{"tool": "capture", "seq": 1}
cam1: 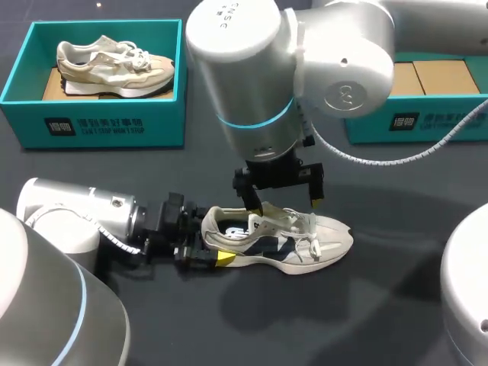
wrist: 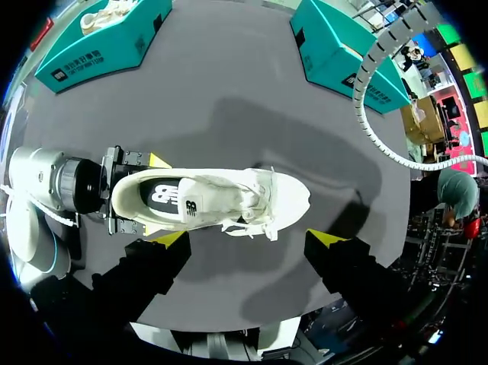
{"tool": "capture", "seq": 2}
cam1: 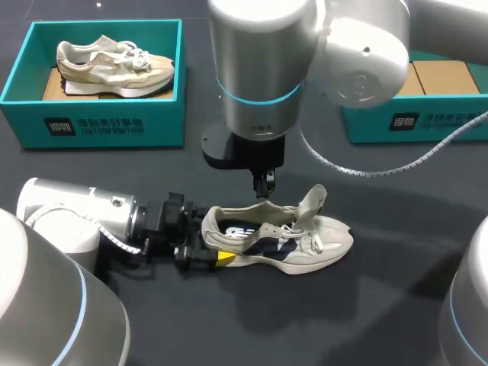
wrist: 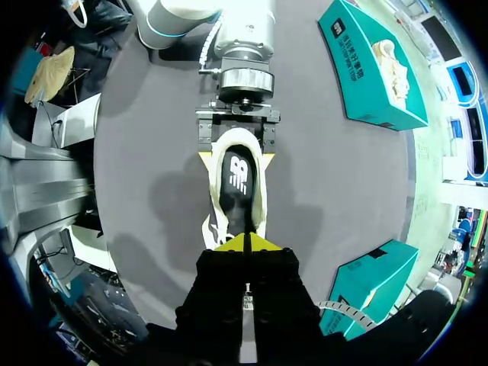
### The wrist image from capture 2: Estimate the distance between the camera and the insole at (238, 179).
approximately 26.1 cm

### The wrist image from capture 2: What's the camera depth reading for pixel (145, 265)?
approximately 28.2 cm

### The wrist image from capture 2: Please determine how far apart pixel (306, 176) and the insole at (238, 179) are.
approximately 15.0 cm

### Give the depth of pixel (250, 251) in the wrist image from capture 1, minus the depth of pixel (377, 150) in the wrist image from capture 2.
-7.0 cm

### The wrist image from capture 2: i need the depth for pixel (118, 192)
approximately 26.9 cm

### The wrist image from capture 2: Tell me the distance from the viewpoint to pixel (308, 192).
approximately 32.2 cm

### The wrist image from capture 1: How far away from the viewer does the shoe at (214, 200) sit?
approximately 19.0 cm

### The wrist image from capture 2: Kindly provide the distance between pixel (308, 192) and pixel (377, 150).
approximately 26.7 cm

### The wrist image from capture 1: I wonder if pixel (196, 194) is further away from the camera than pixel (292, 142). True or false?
false

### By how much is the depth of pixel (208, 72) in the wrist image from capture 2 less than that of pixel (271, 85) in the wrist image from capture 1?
9.9 cm

